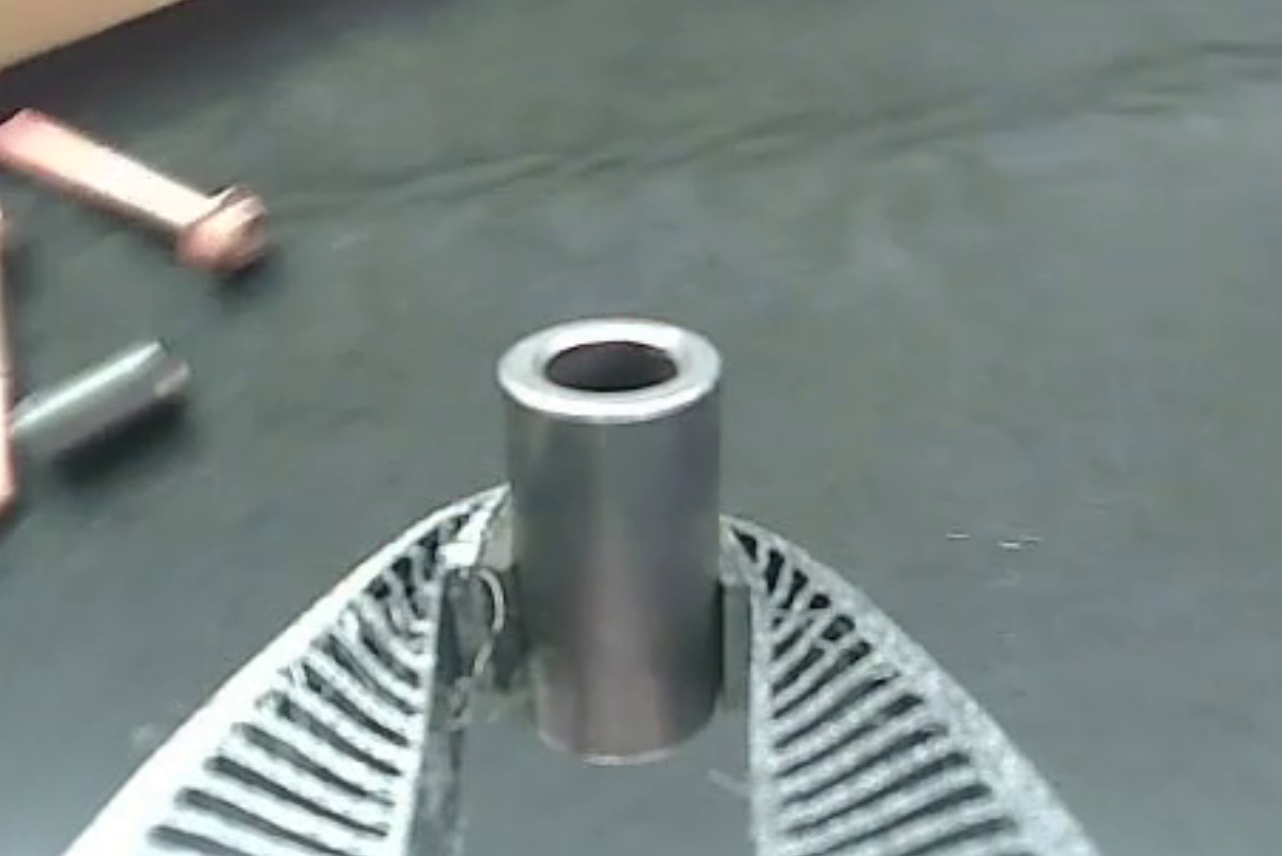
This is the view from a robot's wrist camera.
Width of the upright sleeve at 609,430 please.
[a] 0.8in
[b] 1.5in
a
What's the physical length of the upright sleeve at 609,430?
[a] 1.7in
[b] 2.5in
a
